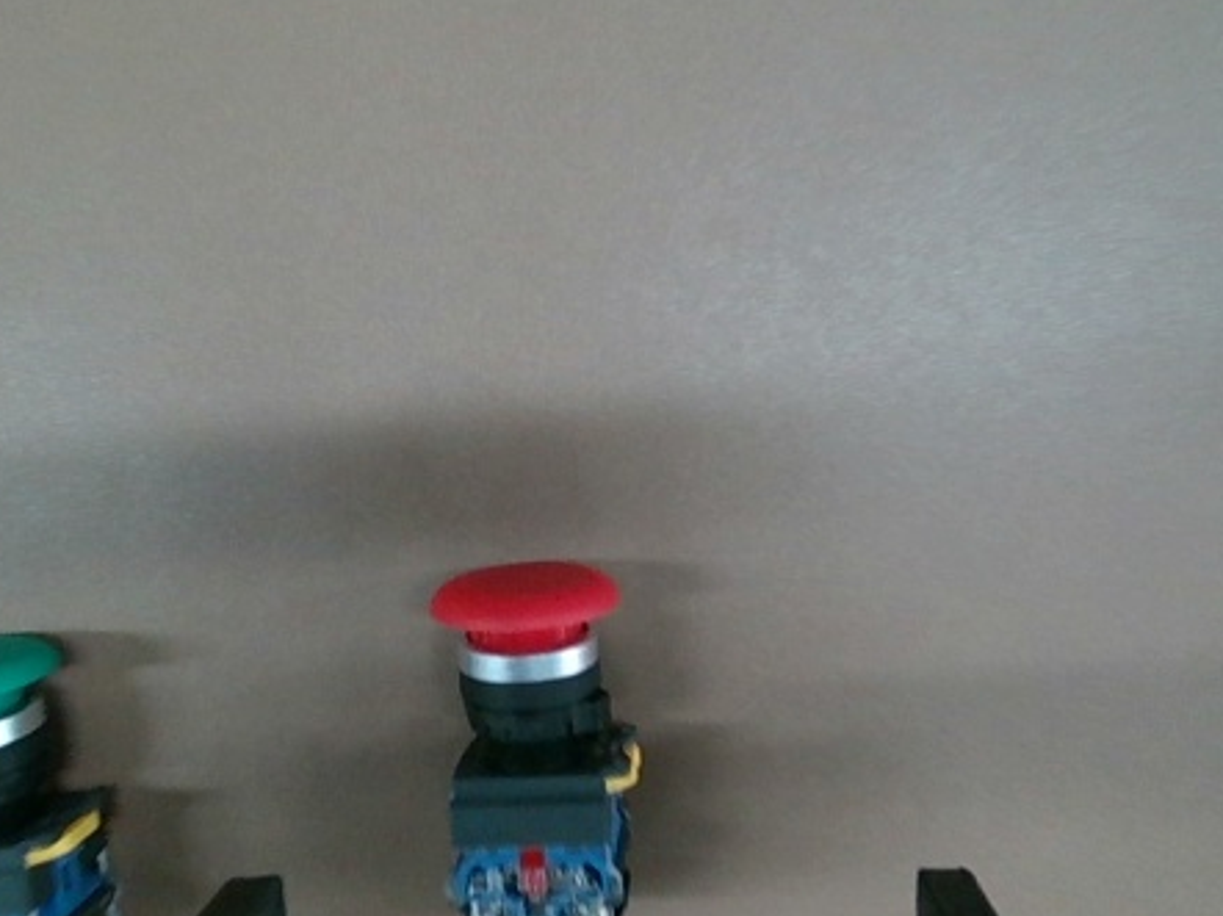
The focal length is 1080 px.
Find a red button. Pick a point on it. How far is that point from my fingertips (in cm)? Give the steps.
Where the fingertips would meet: pixel (602, 892), depth ≈ 16.4 cm
Red button: pixel (516, 607), depth ≈ 21.6 cm
Forward = object depth - fingertip depth = 21.6 - 16.4 = 5.2 cm
Right of the fingertips ≈ -2.1 cm
Down from the fingertips ≈ -3.9 cm
Distance = √(forward² + right² + down²) = √(5.2² + (-2.1)² + (-3.9)²) = 6.8 cm
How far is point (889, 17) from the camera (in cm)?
22.6
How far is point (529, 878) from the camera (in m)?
0.221
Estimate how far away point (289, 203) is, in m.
0.234
